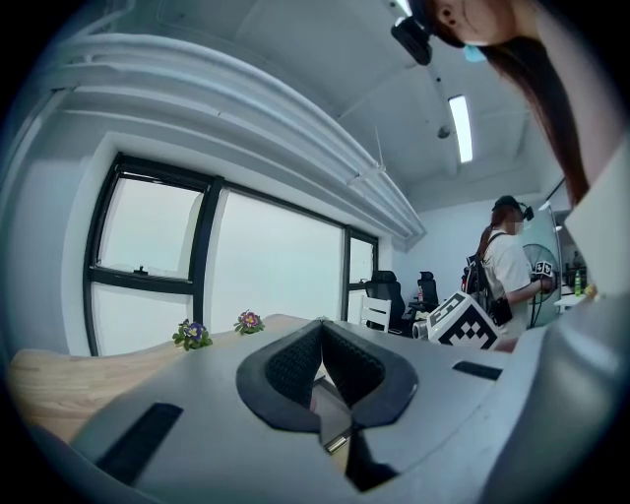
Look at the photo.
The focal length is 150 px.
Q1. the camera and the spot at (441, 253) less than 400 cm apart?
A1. Yes.

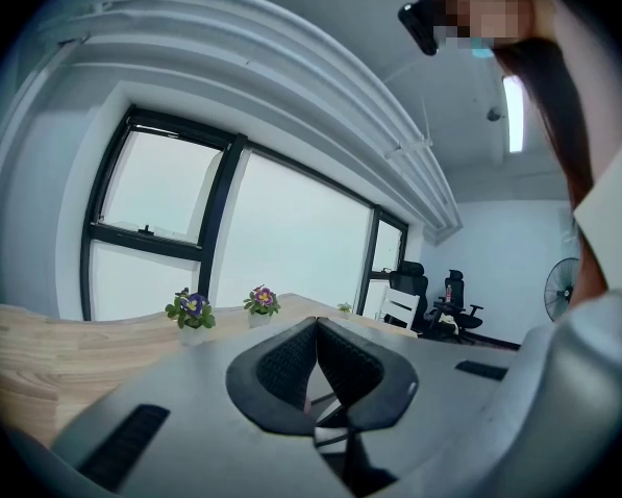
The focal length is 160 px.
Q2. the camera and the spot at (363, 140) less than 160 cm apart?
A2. Yes.

